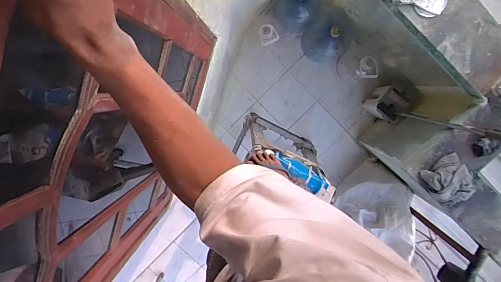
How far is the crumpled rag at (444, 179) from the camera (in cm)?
121.6
